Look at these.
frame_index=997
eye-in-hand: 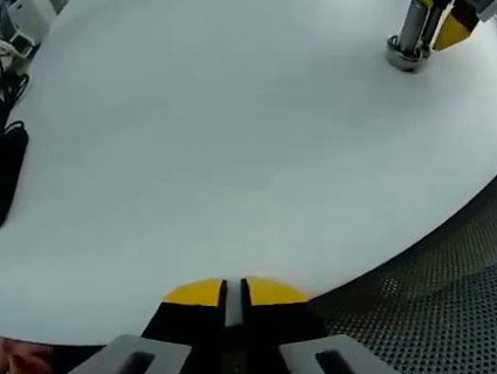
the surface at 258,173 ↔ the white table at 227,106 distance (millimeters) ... 59
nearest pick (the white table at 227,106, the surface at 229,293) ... surface at 229,293
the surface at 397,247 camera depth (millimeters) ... 127
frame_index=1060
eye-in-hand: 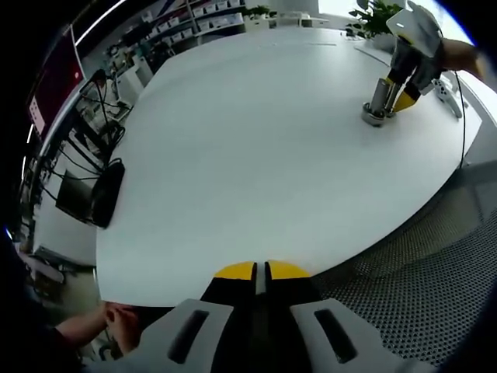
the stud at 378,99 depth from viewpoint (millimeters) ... 141
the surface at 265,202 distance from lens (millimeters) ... 152
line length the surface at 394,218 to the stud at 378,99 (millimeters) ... 146
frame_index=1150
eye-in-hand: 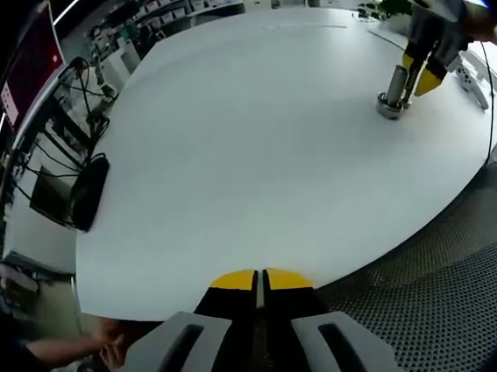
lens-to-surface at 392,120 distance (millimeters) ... 169
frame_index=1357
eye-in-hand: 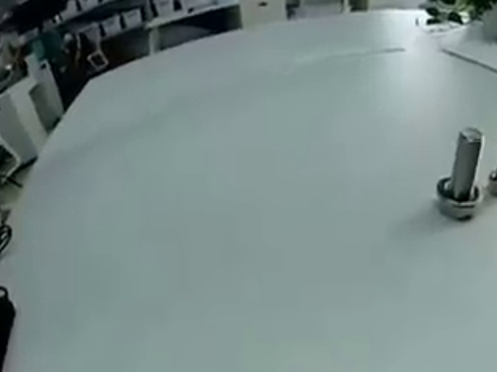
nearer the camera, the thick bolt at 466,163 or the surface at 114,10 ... thick bolt at 466,163
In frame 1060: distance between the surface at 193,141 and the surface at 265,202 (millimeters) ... 135
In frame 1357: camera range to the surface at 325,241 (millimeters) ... 233
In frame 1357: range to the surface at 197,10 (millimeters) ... 2816
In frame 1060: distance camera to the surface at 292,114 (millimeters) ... 202
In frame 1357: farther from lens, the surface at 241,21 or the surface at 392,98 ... surface at 241,21
